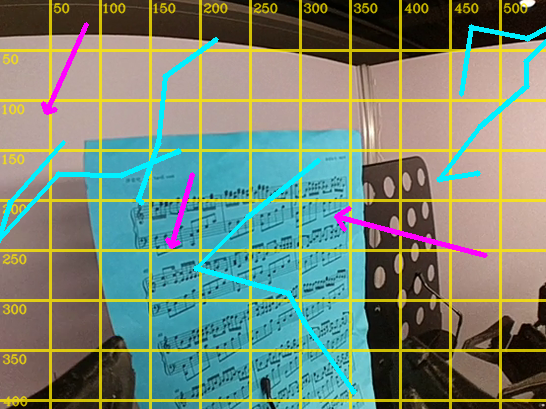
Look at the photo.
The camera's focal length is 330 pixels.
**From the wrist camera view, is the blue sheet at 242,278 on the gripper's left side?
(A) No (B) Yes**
(B) Yes

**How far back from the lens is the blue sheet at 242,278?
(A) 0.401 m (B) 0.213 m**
(B) 0.213 m

